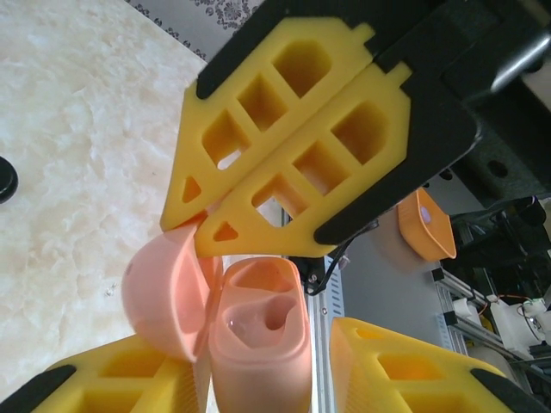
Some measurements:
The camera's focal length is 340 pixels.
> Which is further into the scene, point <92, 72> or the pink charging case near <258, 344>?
point <92, 72>
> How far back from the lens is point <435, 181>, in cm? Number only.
11.9
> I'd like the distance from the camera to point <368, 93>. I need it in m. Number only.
0.069
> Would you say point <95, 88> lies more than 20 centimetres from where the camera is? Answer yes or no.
Yes
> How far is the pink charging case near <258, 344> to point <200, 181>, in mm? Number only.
39
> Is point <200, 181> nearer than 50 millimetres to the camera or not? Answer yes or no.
No
